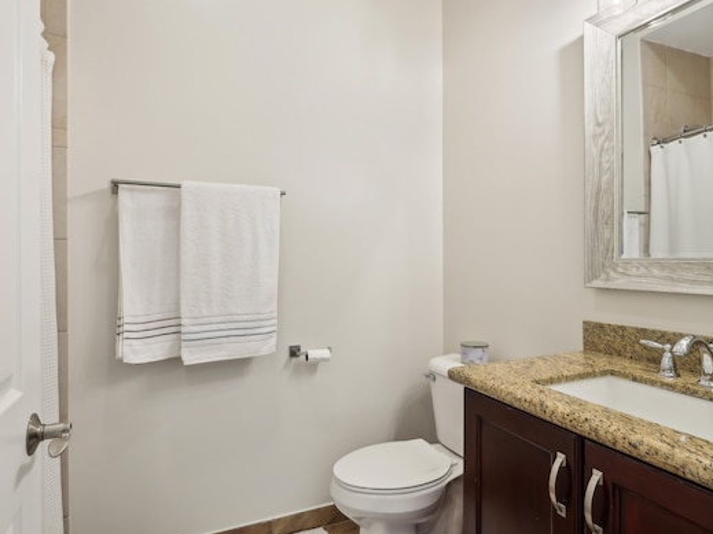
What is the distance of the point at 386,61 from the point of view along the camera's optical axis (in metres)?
2.06

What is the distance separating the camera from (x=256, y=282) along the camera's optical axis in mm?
1698

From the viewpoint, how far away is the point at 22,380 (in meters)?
0.71

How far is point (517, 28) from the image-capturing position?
173 cm

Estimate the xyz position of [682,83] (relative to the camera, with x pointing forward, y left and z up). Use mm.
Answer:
(1212, -915, 518)

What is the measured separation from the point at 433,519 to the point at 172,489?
39.5 inches

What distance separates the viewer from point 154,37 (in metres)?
1.61

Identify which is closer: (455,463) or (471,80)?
(455,463)

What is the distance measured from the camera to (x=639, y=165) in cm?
130

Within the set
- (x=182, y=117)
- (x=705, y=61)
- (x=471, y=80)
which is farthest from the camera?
(x=471, y=80)

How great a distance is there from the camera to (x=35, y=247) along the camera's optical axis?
769mm

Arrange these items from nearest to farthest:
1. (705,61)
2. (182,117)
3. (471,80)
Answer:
(705,61) → (182,117) → (471,80)

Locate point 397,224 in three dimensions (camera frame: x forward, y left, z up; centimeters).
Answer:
(209, -20, 21)

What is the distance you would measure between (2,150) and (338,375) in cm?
156

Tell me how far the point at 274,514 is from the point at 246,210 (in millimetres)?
1284

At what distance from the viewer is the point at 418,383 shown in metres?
2.16

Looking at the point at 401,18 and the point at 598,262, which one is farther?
the point at 401,18

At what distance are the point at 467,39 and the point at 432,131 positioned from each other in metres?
0.44

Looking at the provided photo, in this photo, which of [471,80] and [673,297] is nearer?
[673,297]

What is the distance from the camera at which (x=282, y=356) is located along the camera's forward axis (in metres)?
1.85

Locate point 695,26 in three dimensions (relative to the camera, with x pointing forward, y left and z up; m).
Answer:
(1.17, -0.92, 0.66)

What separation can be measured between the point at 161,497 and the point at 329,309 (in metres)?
0.98

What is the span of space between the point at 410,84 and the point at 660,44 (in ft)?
3.57
